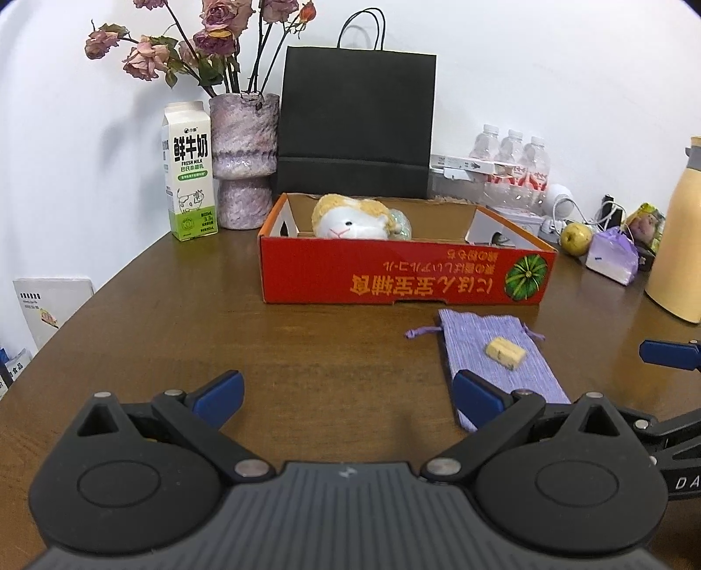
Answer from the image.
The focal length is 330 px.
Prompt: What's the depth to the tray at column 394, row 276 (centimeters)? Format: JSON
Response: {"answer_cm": 31.5}

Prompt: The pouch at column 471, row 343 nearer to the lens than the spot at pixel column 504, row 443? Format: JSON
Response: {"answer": false}

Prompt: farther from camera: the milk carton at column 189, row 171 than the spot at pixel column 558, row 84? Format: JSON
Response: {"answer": false}

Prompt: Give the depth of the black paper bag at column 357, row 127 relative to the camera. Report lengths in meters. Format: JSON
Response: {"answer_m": 0.486}

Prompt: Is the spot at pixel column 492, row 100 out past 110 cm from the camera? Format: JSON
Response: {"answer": false}

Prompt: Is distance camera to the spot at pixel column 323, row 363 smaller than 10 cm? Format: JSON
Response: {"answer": false}

